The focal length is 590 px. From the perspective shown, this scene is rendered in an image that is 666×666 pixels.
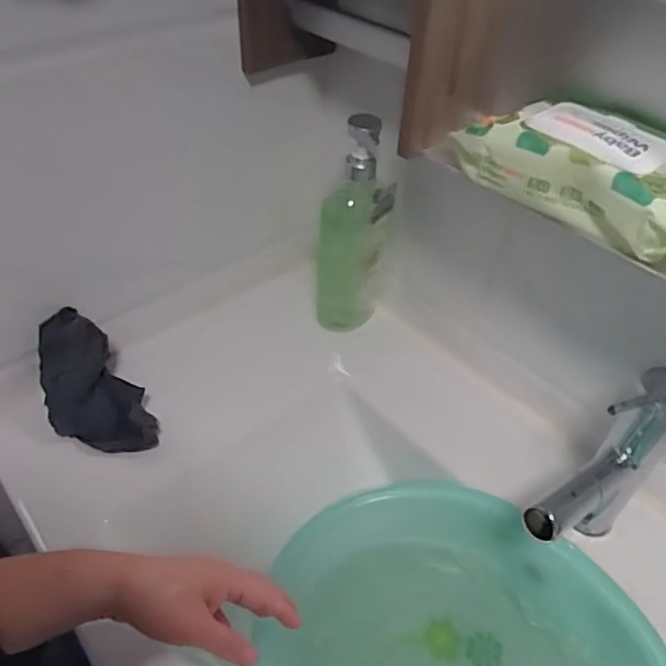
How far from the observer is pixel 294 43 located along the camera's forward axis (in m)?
0.655

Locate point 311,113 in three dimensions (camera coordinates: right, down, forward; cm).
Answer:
(-2.8, -28.5, 76.6)

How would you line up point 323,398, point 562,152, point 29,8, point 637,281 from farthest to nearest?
point 323,398, point 637,281, point 29,8, point 562,152

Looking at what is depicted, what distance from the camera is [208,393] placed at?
72.2 centimetres

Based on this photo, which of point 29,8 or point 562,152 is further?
point 29,8

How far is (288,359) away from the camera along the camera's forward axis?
761 millimetres

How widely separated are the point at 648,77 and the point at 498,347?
34.6cm

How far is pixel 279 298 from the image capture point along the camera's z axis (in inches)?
31.92

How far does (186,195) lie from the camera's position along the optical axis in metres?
0.709

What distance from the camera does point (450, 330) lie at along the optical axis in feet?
2.479

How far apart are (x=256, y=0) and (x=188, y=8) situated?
77mm

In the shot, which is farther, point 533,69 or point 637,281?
point 637,281

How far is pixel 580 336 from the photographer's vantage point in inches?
25.45

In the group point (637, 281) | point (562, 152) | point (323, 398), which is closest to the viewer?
point (562, 152)

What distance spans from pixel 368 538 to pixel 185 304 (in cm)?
36.9

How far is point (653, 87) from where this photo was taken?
45.8cm

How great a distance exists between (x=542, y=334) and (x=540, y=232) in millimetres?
127

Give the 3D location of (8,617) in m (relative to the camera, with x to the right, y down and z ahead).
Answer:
(-0.213, 0.187, 0.387)

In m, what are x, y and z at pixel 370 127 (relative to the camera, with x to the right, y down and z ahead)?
(0.041, -0.223, 0.639)

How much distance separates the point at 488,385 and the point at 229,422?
1.061ft

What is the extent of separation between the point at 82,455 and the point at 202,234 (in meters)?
0.301

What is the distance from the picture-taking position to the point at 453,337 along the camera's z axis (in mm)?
758

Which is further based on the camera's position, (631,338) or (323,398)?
(323,398)
